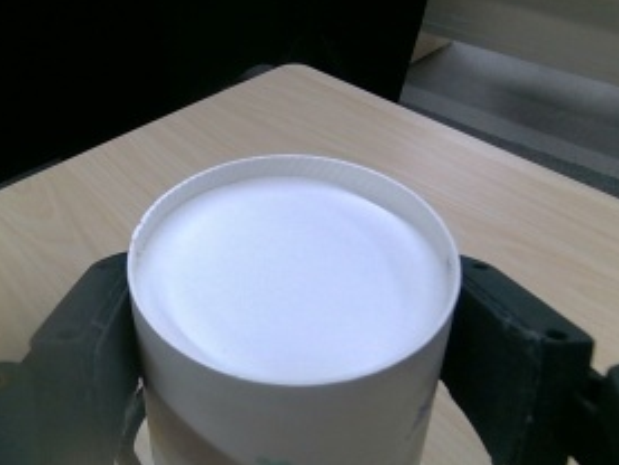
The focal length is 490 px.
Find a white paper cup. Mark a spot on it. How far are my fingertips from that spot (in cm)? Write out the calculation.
Where the fingertips would meet: pixel (281, 282), depth ≈ 11.2 cm
White paper cup: pixel (293, 262), depth ≈ 8.2 cm
Ahead = object depth - fingertip depth = 8.2 - 11.2 = -3.0 cm
Right of the fingertips ≈ 0.0 cm
Down from the fingertips ≈ -0.5 cm
Distance = √(ahead² + right² + down²) = √((-3.0)² + 0.0² + (-0.5)²) = 3.0 cm
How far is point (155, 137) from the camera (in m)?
0.488
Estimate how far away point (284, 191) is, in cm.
9.4
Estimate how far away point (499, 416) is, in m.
0.077
